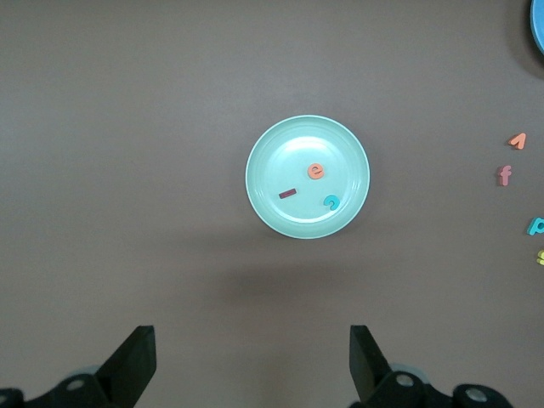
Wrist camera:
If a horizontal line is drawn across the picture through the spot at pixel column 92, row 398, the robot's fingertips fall above it.
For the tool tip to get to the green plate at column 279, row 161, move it 1.7 centimetres to the right, 10.5 centimetres up and 38.6 centimetres forward.
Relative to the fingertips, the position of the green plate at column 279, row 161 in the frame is higher.
